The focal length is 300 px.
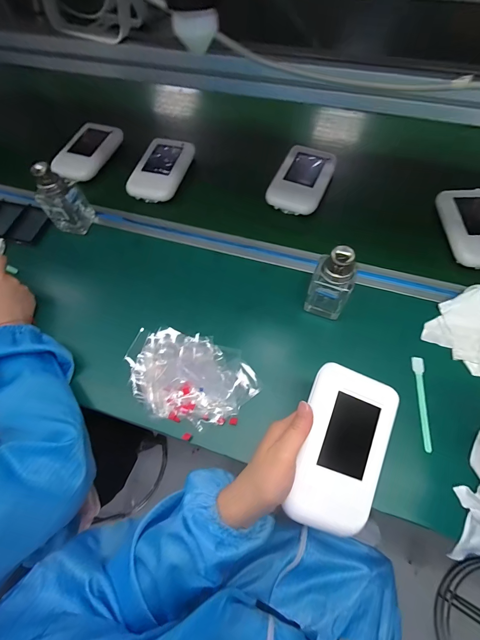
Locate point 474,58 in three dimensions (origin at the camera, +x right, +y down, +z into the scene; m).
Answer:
(0.513, -0.574, 0.660)

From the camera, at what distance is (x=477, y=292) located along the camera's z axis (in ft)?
1.44

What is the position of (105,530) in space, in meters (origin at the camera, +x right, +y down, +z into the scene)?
(-0.170, 0.267, 0.380)

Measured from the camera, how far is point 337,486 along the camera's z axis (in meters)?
0.30

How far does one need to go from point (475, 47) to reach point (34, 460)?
110.0 centimetres

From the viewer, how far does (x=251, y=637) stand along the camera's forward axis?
272 mm

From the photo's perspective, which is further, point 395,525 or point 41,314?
point 395,525

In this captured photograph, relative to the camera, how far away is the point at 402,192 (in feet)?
2.49

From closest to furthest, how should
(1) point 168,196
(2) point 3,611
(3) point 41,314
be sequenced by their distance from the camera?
(2) point 3,611 → (3) point 41,314 → (1) point 168,196

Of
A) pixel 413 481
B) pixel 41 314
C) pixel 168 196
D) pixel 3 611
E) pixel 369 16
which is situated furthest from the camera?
pixel 369 16

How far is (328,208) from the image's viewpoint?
827 millimetres

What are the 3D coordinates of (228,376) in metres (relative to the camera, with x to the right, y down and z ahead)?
(-0.016, 0.077, 0.412)

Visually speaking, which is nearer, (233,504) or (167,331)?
(233,504)

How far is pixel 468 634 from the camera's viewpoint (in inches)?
31.71

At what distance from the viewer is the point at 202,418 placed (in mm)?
401

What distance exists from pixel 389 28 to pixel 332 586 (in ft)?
3.48

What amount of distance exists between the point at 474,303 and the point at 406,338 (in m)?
0.11

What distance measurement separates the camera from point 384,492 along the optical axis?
1.328 ft

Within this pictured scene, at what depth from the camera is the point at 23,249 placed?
573mm

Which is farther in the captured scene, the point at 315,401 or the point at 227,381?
the point at 227,381

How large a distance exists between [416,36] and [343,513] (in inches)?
37.97

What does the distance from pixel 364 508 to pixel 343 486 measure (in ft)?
0.10

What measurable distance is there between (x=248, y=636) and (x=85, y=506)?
1.290 feet
